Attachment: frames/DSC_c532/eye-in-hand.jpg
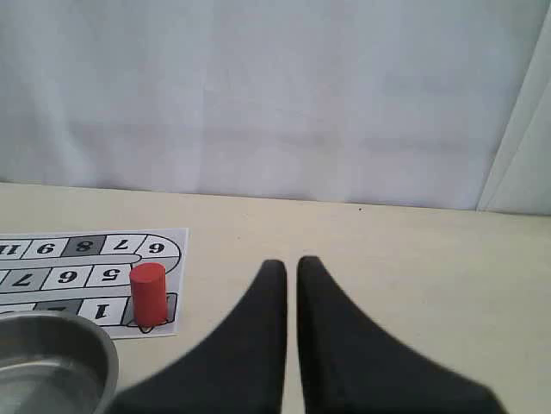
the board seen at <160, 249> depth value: 0.57 metres
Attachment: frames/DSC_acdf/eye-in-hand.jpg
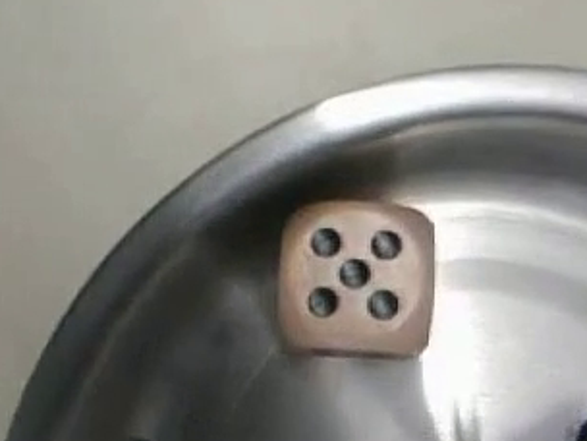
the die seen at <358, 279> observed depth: 0.18 metres
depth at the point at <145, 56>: 0.22 metres
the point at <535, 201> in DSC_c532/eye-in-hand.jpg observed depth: 0.70 metres
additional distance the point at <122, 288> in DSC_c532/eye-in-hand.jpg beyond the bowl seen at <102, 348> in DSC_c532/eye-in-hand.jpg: 0.14 metres
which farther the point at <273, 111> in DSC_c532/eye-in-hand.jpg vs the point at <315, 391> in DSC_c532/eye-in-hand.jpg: the point at <273, 111> in DSC_c532/eye-in-hand.jpg
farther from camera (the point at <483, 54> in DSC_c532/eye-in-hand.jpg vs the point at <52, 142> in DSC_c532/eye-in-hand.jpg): the point at <52, 142> in DSC_c532/eye-in-hand.jpg
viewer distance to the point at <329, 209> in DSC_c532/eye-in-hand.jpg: 0.70 metres
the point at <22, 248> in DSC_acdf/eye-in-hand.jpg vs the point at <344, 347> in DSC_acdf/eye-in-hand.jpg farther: the point at <22, 248> in DSC_acdf/eye-in-hand.jpg
